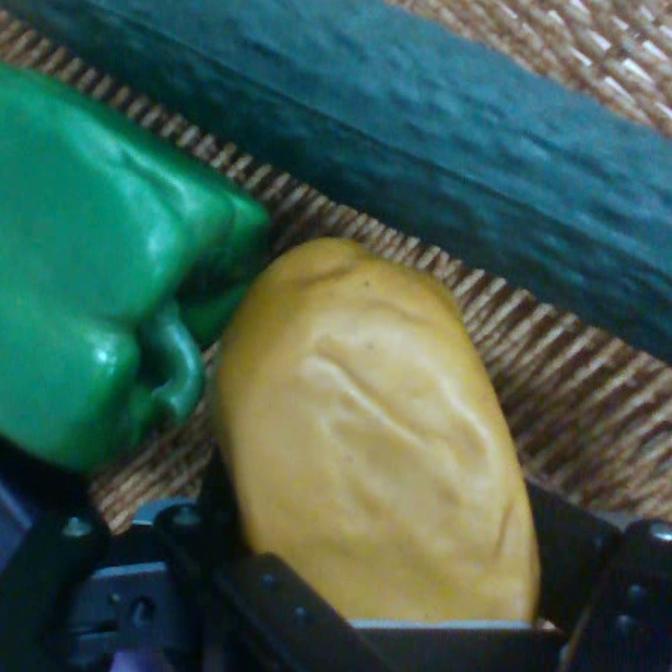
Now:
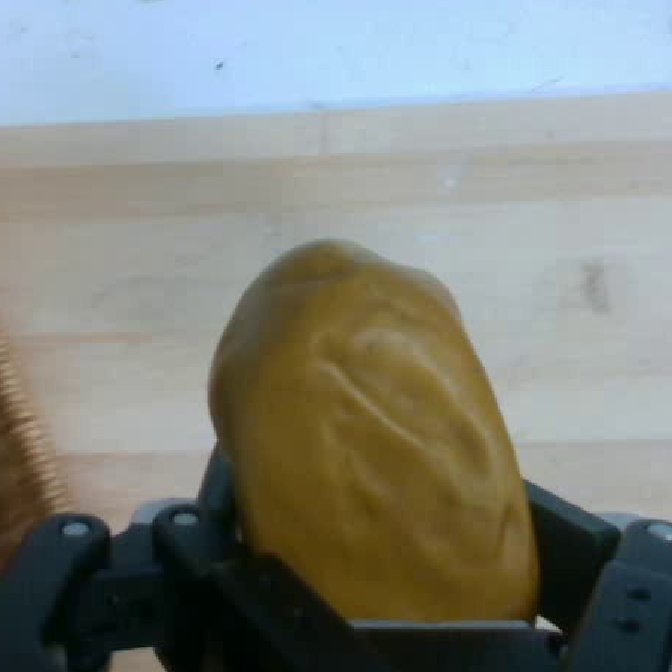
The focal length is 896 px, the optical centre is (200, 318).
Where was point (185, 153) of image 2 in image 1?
out of view
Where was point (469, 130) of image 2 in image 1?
out of view
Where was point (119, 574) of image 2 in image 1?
moved
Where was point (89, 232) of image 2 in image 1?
out of view
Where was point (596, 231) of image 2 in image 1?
out of view
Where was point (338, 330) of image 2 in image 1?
moved
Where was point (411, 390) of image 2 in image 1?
moved
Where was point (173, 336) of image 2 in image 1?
out of view
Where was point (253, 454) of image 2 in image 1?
moved
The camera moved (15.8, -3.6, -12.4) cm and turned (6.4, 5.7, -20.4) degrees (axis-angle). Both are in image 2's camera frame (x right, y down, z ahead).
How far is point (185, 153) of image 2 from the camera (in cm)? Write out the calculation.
In image 1: out of view, so can't triangulate
Estimated depth ≈ 37.8 cm
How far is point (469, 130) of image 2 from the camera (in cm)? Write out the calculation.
In image 1: out of view, so can't triangulate
Estimated depth ≈ 37.6 cm
